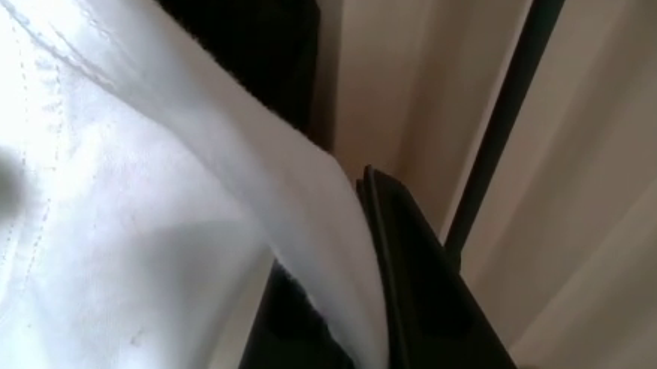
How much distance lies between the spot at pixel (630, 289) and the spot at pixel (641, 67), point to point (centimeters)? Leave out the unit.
41.6
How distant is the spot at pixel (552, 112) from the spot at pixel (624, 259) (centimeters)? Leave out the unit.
30.1
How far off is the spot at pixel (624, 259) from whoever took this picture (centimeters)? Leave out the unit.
77.1
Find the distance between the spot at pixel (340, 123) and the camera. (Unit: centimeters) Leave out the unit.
76.6
